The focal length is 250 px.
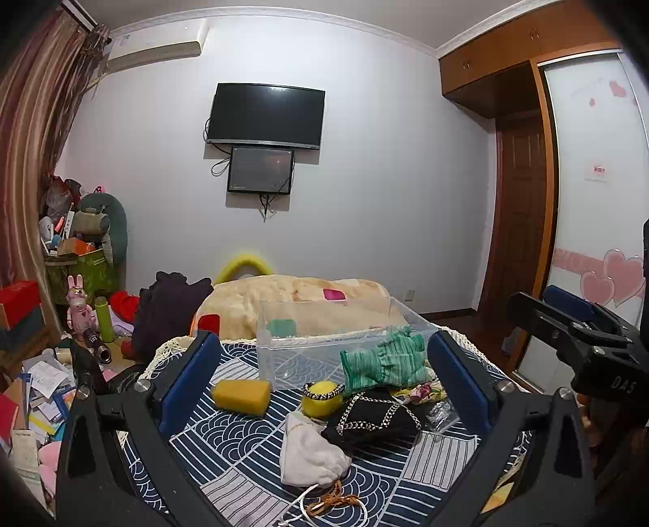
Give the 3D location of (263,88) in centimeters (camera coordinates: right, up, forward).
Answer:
(-39.0, 111.4, 127.9)

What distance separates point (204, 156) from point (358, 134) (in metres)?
1.047

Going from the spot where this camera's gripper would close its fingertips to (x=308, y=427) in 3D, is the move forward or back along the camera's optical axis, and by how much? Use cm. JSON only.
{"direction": "forward", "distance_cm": 6.8}

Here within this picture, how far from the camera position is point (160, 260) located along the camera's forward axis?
141.8cm

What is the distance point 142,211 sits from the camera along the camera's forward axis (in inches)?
51.66

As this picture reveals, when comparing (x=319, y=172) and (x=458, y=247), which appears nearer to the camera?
(x=319, y=172)

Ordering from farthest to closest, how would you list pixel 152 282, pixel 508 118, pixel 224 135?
pixel 508 118
pixel 152 282
pixel 224 135

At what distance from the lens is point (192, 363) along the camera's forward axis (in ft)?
0.271

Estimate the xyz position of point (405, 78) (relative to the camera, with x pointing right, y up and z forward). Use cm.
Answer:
(65.7, 149.8, 154.3)

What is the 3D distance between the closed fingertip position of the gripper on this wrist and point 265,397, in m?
0.184

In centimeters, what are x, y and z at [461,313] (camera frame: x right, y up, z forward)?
(137.5, -52.0, 220.3)

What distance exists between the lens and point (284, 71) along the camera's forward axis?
1335mm

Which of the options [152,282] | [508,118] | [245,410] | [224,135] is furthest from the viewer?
[508,118]

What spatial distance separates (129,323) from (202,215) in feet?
2.857

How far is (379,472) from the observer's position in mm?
175

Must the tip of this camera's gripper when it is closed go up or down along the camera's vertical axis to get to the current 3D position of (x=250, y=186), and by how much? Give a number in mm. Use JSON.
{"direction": "up", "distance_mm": 491}

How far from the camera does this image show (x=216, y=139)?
129.4 cm

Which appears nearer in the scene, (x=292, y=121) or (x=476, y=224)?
(x=292, y=121)

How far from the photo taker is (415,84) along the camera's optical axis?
157.5 centimetres

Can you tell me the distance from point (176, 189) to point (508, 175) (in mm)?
2689

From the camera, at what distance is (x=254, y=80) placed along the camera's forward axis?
1302mm

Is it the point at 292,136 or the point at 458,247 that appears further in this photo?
the point at 458,247

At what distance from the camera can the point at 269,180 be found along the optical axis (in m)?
1.431

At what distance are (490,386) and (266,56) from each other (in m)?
1.970

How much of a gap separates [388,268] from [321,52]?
173.6cm

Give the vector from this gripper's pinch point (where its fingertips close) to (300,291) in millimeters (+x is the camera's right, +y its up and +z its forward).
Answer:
(-84, -68, 740)

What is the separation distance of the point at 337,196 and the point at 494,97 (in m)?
1.651
